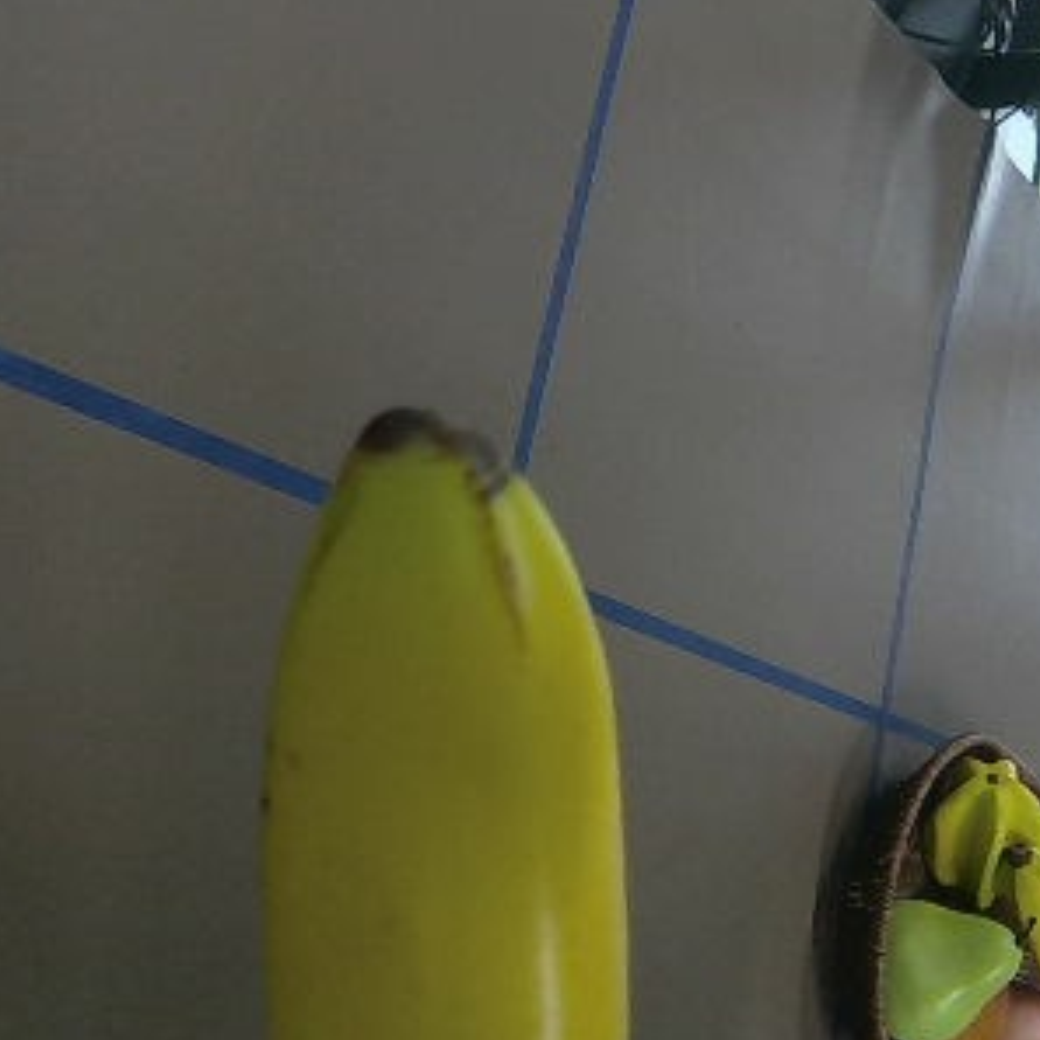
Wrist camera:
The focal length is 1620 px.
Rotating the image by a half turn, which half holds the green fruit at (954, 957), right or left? Left.
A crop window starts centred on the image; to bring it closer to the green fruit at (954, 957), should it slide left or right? Right.
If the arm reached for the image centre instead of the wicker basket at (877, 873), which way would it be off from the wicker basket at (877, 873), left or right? Left.
